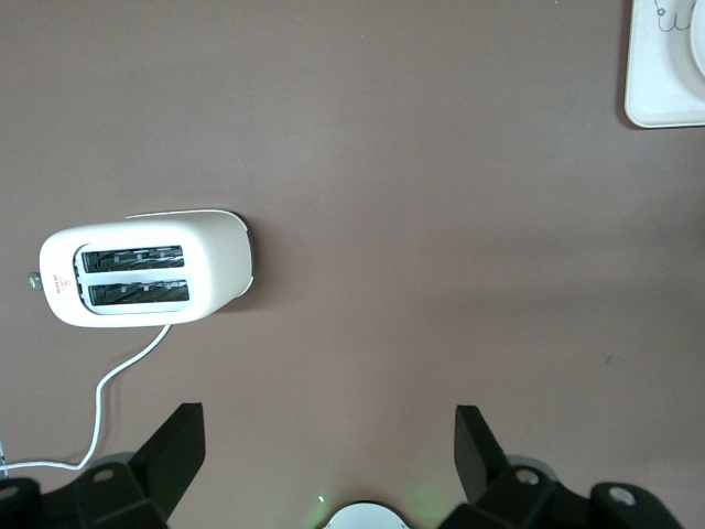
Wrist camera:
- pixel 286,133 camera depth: 24.3 in
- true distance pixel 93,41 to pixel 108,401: 22.5 in
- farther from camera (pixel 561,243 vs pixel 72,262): pixel 561,243
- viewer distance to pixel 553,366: 25.8 in
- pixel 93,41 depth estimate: 24.2 in
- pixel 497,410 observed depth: 26.6 in
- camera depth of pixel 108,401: 28.6 in
